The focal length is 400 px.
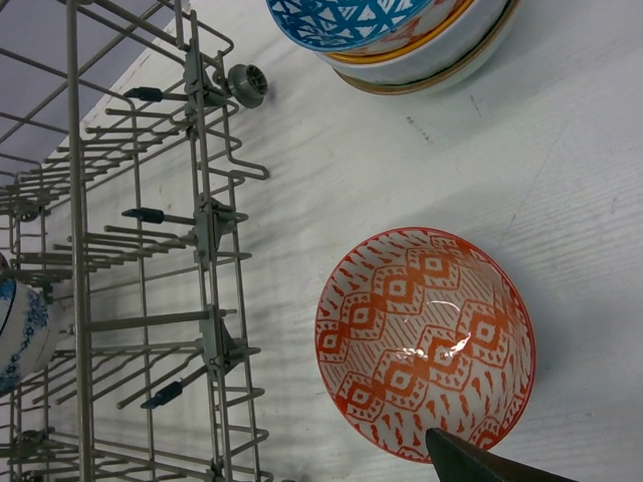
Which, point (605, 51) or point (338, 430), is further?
point (338, 430)

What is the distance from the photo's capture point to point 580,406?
188 millimetres

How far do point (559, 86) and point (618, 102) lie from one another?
27 mm

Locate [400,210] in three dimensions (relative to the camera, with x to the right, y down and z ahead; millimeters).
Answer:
(42, -22, 236)

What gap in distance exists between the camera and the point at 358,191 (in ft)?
0.841

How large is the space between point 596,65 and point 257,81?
8.06 inches

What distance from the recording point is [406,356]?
0.209 metres

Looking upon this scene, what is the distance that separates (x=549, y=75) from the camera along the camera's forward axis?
7.69 inches

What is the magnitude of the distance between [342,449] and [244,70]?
26.0 cm

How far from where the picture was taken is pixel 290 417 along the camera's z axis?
0.909 ft

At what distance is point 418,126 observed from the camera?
234mm

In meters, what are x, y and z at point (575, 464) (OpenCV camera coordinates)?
(0.118, 0.104, 0.187)

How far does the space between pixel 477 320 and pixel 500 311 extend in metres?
0.012

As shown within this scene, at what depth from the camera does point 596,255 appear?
182 mm

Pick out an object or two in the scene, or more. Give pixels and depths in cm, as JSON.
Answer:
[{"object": "table", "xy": [291, 201], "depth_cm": 28.8}]

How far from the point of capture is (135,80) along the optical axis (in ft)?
1.336
